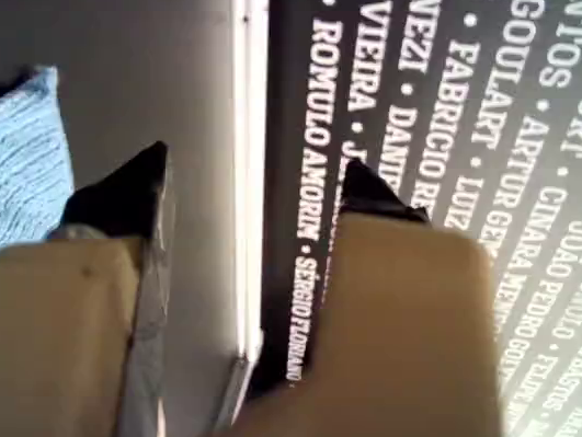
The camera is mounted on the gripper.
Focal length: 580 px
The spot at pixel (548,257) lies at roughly 69.6 cm from the camera.
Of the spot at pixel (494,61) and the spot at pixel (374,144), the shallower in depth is the spot at pixel (494,61).
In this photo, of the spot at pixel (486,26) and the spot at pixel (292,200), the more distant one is the spot at pixel (292,200).
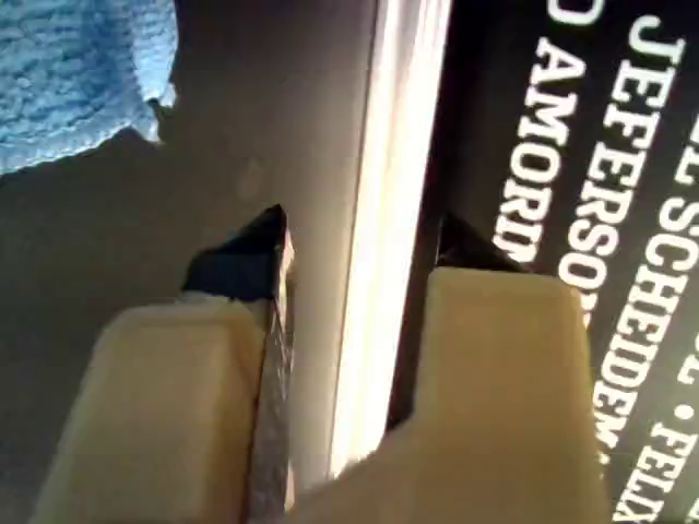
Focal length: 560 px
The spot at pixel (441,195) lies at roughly 36.5 cm from the camera.
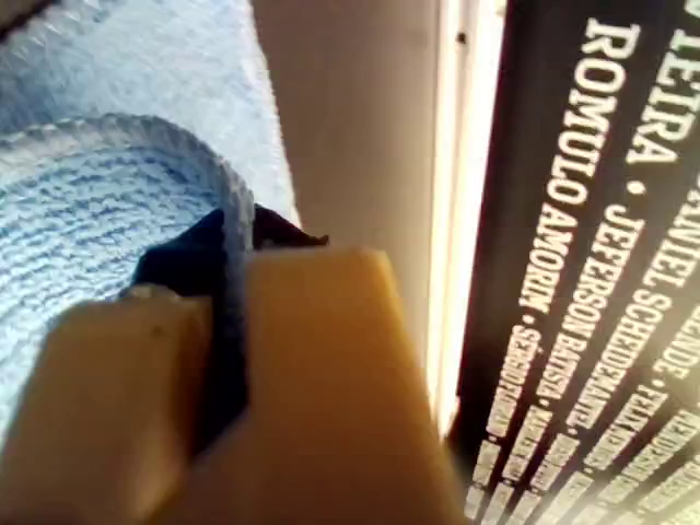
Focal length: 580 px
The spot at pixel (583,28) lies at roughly 31.8 cm from the camera.
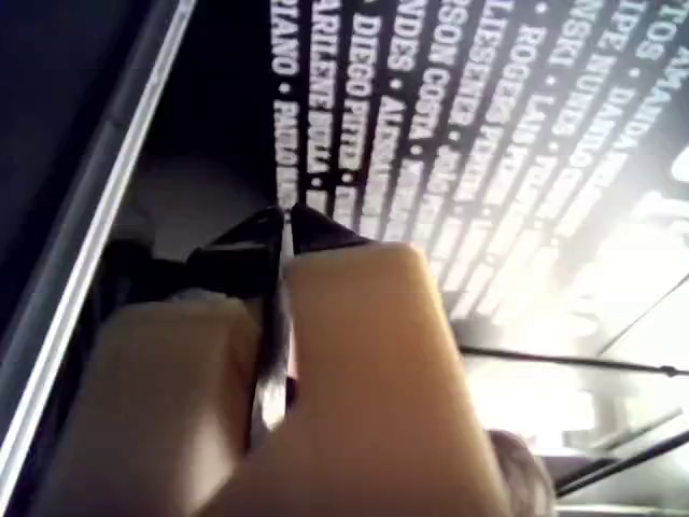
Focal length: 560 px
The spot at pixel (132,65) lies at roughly 39.3 cm from the camera.
